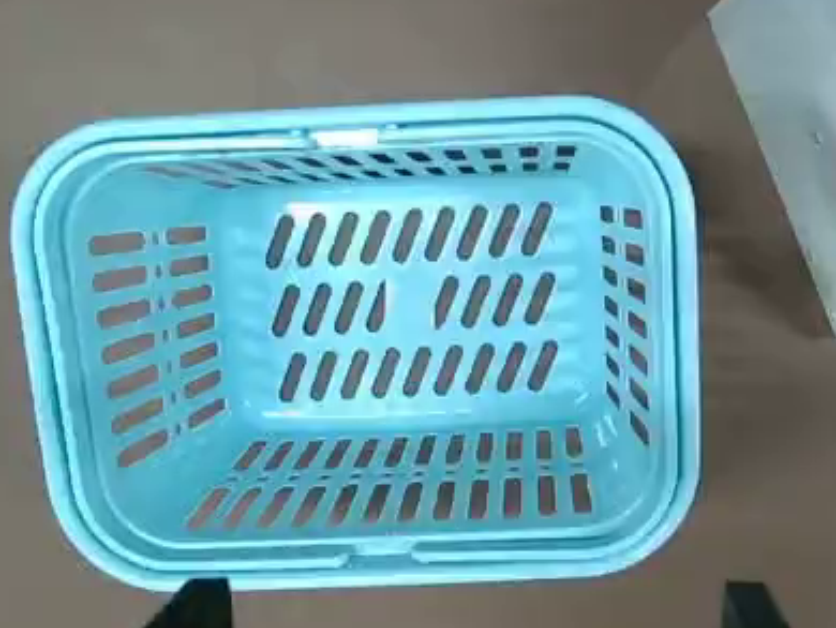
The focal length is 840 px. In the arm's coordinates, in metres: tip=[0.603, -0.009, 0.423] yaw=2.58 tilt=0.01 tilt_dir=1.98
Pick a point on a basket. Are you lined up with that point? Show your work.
Basket: pixel (365, 560)
Where the gripper would land: (518, 316)
Error right in the picture ≈ -0.075 m
Error up in the picture ≈ -0.102 m
Picture right, in the arm's axes = (cos(yaw), sin(yaw)) = (cos(2.58), sin(2.58)) = (-0.846, 0.533)
Picture up, in the arm's axes = (-sin(yaw), cos(yaw)) = (-0.533, -0.846)
Move = error right × picture right + error up × picture up = -0.075 × (-0.846, 0.533) + (-0.102) × (-0.533, -0.846) = (0.118, 0.046) m
Goal = tip + move = (0.603, -0.009) + (0.118, 0.046) = (0.721, 0.037) m
Distance to move = √(0.118² + 0.046²) = 0.127 m
Lined up (within 0.02 m)? 0.127 ≥ 0.02, so no
